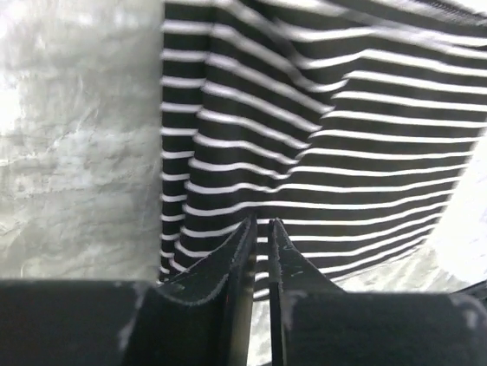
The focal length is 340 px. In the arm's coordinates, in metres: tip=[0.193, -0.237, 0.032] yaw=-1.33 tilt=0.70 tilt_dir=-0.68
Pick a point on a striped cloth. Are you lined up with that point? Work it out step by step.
Striped cloth: at (330, 101)
Where the gripper would land if lowered straight down: (239, 205)
Offset right in the image ≈ 0.049 m
Offset up in the image ≈ 0.045 m
Image right, in the arm's axes = (cos(yaw), sin(yaw)) = (cos(-1.33), sin(-1.33)) = (0.238, -0.971)
Image up, in the arm's axes = (-sin(yaw), cos(yaw)) = (0.971, 0.238)
Move = offset right · image right + offset up · image up = 0.049 · (0.238, -0.971) + 0.045 · (0.971, 0.238) = (0.055, -0.037) m
Target = tip + move = (0.193, -0.237) + (0.055, -0.037) = (0.248, -0.274) m
Length of the move = √(0.055² + (-0.037)²) = 0.066 m
Lined up (within 0.02 m)? 0.066 ≥ 0.02, so no
